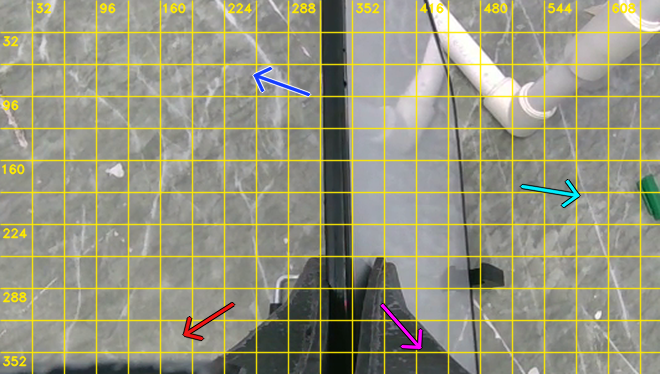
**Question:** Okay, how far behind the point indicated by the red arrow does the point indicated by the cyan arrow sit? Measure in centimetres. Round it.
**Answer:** 7 centimeters

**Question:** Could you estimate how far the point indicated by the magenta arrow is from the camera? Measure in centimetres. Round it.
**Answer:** 8 centimeters

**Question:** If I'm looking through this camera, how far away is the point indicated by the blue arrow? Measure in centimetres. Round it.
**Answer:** 46 centimeters

